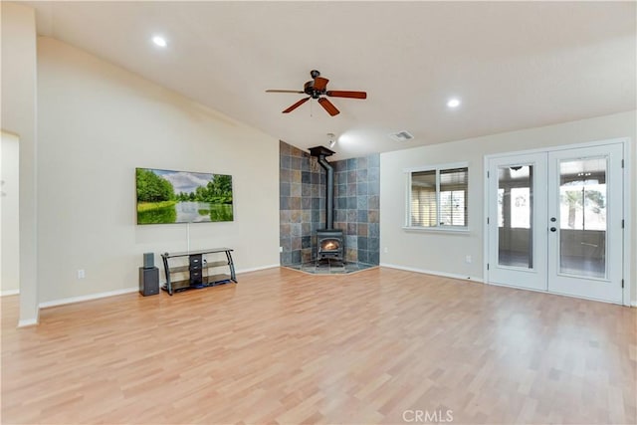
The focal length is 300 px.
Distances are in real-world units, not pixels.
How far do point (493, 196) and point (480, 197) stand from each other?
0.20 metres

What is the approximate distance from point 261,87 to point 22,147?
2.84 metres

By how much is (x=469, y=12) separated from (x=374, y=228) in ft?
15.1

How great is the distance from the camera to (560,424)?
5.70 feet

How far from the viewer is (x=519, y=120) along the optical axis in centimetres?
436

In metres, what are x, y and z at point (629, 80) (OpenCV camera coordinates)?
(3.40, -1.45, 3.23)

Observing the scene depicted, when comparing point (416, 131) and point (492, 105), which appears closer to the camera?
point (492, 105)

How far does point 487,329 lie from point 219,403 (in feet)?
8.85

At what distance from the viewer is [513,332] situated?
3.04 metres

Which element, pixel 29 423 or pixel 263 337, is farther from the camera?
pixel 263 337

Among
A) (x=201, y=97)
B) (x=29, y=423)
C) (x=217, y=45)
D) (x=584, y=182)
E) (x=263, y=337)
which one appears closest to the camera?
(x=29, y=423)

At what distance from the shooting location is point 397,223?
6242 millimetres

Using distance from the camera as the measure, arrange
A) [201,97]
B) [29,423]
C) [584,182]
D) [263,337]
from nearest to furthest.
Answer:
1. [29,423]
2. [263,337]
3. [584,182]
4. [201,97]

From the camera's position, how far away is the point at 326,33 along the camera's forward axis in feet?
9.98

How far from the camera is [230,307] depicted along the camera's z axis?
3.86 m

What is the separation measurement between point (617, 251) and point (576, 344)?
6.78 ft

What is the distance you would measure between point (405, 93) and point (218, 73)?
2.61 meters

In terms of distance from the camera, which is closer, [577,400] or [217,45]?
[577,400]

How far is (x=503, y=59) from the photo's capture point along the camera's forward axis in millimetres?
3092

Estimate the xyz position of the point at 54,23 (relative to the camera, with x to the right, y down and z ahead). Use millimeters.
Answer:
(-3152, -2256, 3521)

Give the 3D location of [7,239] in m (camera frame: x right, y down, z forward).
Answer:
(-4.58, 0.40, 4.35)

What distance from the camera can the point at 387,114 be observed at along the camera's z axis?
4676 millimetres

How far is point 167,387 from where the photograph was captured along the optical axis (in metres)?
2.11
